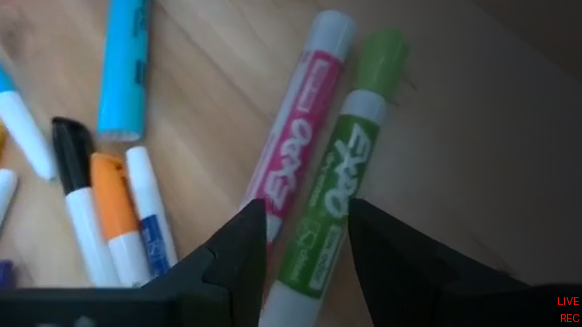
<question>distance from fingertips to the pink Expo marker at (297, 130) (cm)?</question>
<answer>3.3</answer>
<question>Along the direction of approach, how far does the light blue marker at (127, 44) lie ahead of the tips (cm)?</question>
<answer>6.5</answer>
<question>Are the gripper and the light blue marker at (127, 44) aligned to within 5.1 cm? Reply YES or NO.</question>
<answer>NO</answer>
